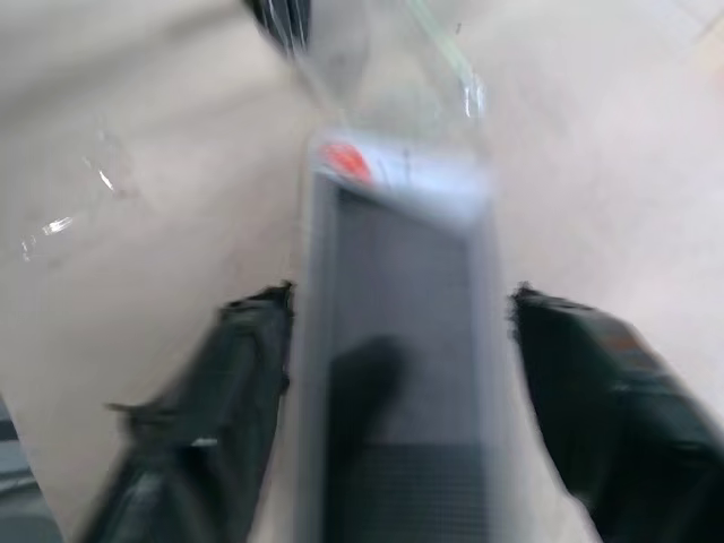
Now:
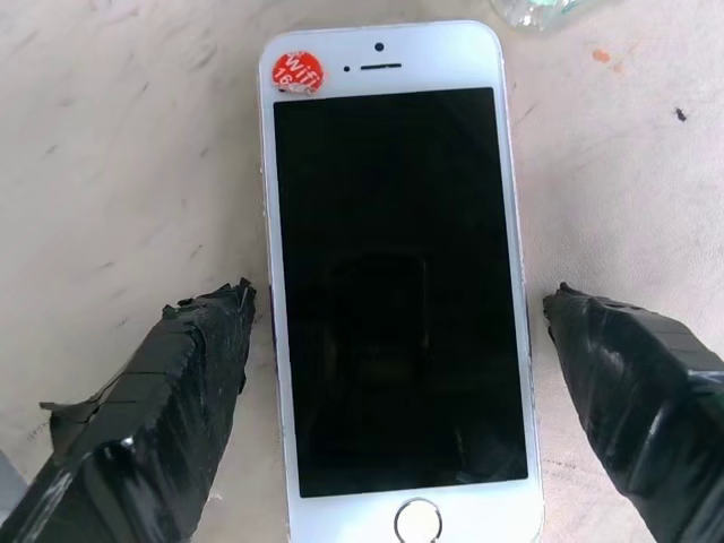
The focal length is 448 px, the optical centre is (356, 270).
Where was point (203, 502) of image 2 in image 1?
on the gripper
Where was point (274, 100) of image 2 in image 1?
moved
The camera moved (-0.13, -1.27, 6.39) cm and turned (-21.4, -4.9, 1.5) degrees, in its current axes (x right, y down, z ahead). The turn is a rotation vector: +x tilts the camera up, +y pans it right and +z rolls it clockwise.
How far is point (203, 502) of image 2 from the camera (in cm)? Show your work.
Match in image 1: it moves with the camera, so can't triangulate
Estimated depth: about 7.1 cm
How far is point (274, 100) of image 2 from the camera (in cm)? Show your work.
Match in image 1: it moved, so can't triangulate
Estimated depth: about 9.8 cm
